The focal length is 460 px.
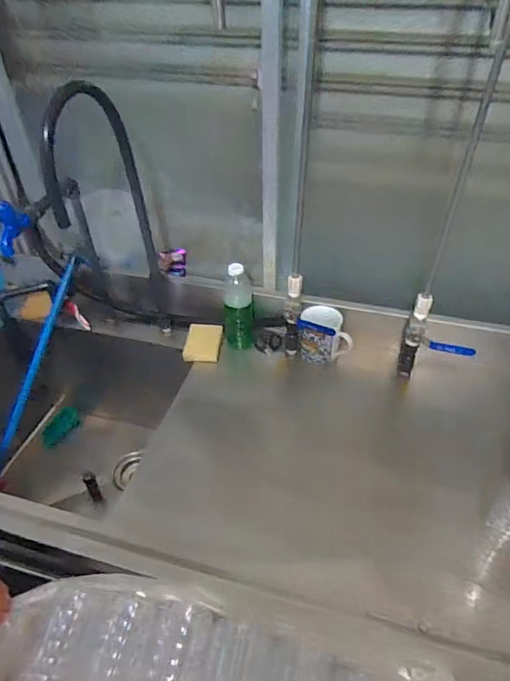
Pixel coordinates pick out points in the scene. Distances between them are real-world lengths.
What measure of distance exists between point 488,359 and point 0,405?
45.41 inches

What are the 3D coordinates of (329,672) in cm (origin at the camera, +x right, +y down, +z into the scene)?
(7.8, 34.7, 47.9)

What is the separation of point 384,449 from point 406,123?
713 mm

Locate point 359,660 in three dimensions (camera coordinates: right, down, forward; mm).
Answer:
(114, 348, 498)

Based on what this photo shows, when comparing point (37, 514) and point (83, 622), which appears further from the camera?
point (37, 514)

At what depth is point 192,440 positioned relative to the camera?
2.992ft

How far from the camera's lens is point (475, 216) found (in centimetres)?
106.2

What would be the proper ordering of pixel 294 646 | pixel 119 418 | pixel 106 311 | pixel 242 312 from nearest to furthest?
pixel 294 646 < pixel 242 312 < pixel 106 311 < pixel 119 418

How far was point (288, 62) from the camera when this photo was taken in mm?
826

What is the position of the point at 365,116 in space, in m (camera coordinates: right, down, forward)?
(0.243, -0.495, 1.013)

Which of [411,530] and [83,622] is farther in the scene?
[411,530]

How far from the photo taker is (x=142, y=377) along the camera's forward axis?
139.8cm

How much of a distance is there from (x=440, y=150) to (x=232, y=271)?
540 millimetres

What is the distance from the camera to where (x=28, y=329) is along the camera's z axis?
1.155 meters

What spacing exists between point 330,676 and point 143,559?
1.464 feet

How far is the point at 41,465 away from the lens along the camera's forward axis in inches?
48.24

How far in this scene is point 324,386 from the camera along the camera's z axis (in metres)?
1.013

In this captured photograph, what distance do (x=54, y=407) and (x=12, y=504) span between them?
56.7cm

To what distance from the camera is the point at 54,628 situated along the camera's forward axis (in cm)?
50.8

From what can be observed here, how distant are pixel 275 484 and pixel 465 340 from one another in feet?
1.704

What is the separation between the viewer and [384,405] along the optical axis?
1.010 metres

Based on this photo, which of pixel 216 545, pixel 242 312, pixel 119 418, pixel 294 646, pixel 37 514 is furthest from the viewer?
pixel 119 418

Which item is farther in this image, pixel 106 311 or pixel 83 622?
pixel 106 311
